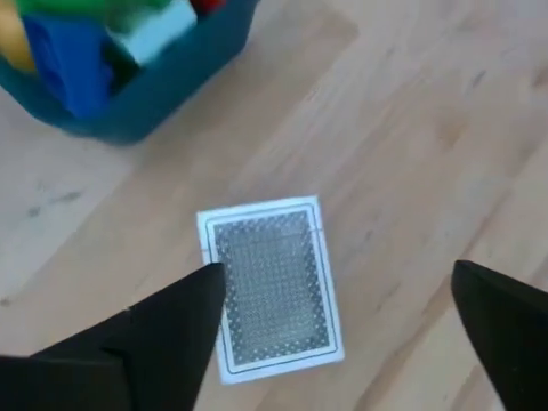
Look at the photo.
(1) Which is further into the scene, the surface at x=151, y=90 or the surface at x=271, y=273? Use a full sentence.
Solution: Of the surface at x=151, y=90 and the surface at x=271, y=273, the camera is farther from the surface at x=271, y=273.
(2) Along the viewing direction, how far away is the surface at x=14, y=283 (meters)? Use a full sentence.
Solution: The distance from the camera to the surface at x=14, y=283 is 0.209 meters.
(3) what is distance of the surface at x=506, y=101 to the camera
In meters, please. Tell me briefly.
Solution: The surface at x=506, y=101 sits 0.241 meters from the camera.
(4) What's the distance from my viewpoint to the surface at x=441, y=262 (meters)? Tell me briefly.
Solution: The surface at x=441, y=262 sits 0.226 meters from the camera.
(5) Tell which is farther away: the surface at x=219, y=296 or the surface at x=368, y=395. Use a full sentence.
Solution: From the camera's viewpoint, the farther of the surface at x=219, y=296 and the surface at x=368, y=395 is the surface at x=368, y=395.
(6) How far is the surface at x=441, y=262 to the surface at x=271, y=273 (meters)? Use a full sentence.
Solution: The estimated distance from the surface at x=271, y=273 to the surface at x=441, y=262 is 0.110 meters.
